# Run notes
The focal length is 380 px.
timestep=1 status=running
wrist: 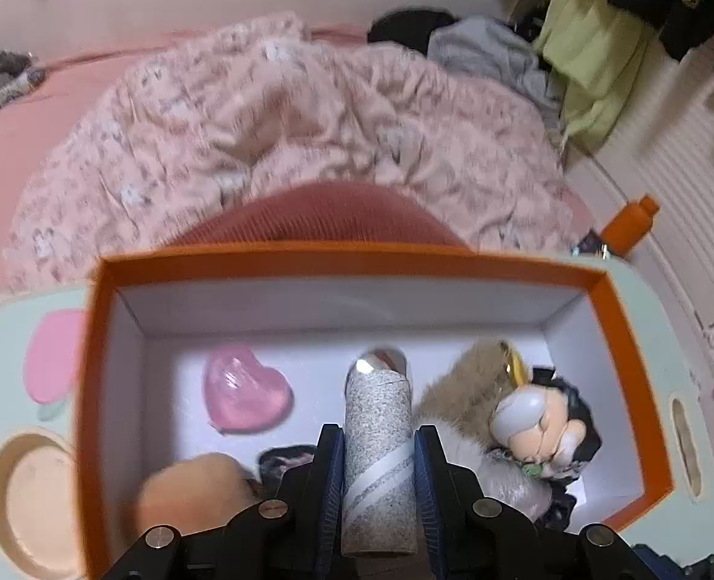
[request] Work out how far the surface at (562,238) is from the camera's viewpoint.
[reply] 0.620 m
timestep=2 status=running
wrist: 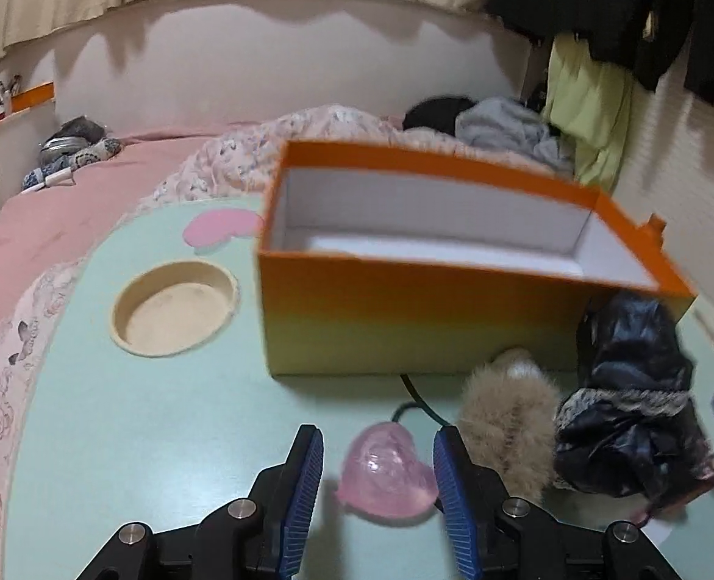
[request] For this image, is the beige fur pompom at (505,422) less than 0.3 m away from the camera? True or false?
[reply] true
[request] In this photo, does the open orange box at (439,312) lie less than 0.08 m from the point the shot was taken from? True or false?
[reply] false
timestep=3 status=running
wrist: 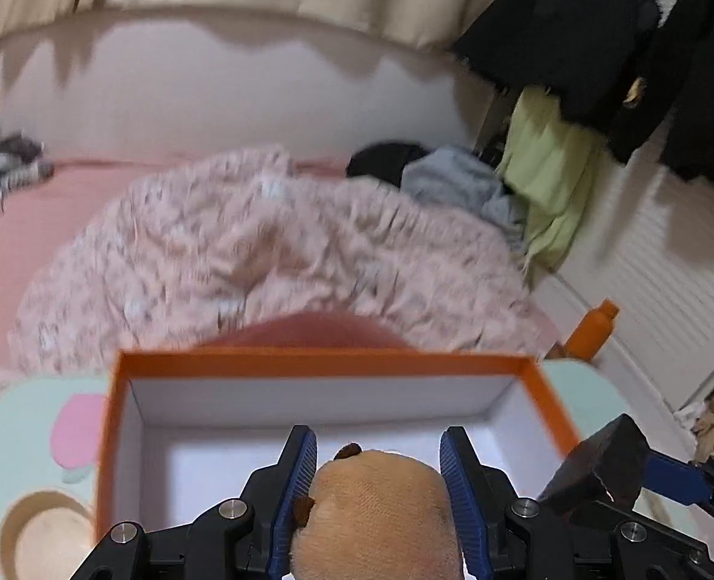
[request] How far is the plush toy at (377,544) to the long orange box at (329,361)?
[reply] 0.116 m
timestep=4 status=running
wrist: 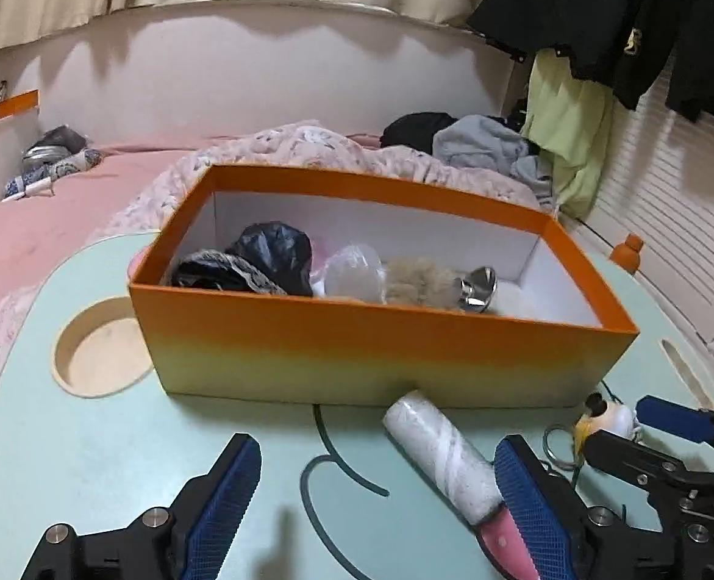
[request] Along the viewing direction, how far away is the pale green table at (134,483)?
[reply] 0.126 m
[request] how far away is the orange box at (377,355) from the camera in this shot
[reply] 0.153 m
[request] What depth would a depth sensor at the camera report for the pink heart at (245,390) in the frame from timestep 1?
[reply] 0.156 m
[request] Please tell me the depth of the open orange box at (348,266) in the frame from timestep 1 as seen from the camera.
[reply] 0.147 m
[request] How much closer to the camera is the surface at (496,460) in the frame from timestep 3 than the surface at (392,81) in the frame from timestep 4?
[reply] 1.018 m
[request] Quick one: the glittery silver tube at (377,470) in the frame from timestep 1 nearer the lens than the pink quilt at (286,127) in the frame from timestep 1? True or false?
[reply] true
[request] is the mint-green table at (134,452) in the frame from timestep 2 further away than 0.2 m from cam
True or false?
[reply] false
